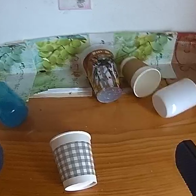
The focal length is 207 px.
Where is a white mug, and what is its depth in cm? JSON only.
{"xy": [175, 97], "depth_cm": 39.0}
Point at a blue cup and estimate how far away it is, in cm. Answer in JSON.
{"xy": [5, 103], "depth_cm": 41.4}
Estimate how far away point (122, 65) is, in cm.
49.0
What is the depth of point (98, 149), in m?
0.381
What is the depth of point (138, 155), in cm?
36.2
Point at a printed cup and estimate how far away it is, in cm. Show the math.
Position in the image: (104, 77)
Edge pixels: (94, 49), (110, 102)
Span in the image = √((110 − 94)² + (102 − 49)²) = 55 px
Real span ≈ 12.6 cm
Distance from the camera = focal length × real span ÷ span in the image = 207 × 12.6 ÷ 55 = 47.4 cm
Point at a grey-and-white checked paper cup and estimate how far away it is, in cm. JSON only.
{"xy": [74, 159], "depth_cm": 30.5}
